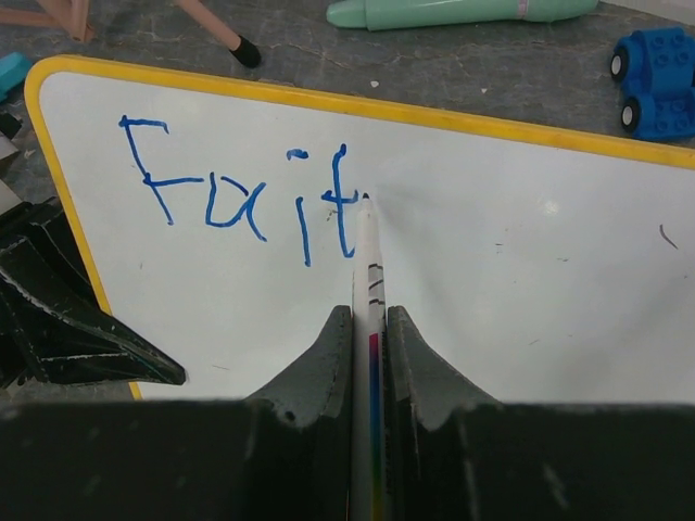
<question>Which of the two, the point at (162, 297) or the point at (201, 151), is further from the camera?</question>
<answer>The point at (162, 297)</answer>
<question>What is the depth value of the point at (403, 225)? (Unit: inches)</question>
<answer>Approximately 7.8 inches</answer>
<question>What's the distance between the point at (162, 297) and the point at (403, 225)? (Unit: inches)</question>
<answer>Approximately 5.8 inches</answer>
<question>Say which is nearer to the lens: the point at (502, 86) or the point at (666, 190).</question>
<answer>The point at (666, 190)</answer>
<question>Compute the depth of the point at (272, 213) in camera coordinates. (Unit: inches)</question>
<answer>Approximately 8.3 inches</answer>
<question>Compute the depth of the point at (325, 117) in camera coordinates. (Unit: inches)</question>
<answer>Approximately 7.0 inches</answer>
